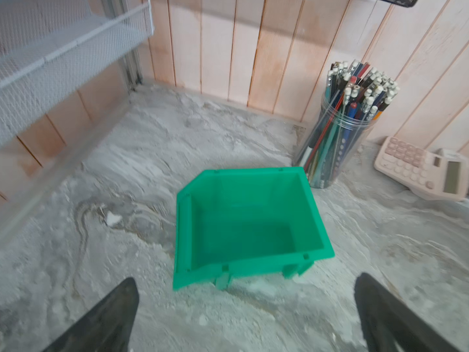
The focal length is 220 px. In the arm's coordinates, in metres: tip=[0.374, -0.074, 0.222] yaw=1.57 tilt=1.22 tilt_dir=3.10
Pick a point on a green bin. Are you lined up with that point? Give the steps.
Green bin: at (249, 220)
Where the gripper would land if lowered vertically: (227, 339)
Gap right in the picture ≈ 0.026 m
Gap up in the picture ≈ 0.138 m
Picture right, in the arm's axes = (cos(yaw), sin(yaw)) = (cos(1.57), sin(1.57)) = (0.001, 1.000)
Picture up, in the arm's axes = (-sin(yaw), cos(yaw)) = (-1.000, 0.001)
Move = gap right × picture right + gap up × picture up = 0.026 × (0.001, 1.000) + 0.138 × (-1.000, 0.001) = (-0.138, 0.026) m
Target = tip + move = (0.374, -0.074) + (-0.138, 0.026) = (0.236, -0.048) m
Length of the move = √((-0.138)² + 0.026²) = 0.140 m
Lined up (within 0.02 m)? 0.140 ≥ 0.02, so no
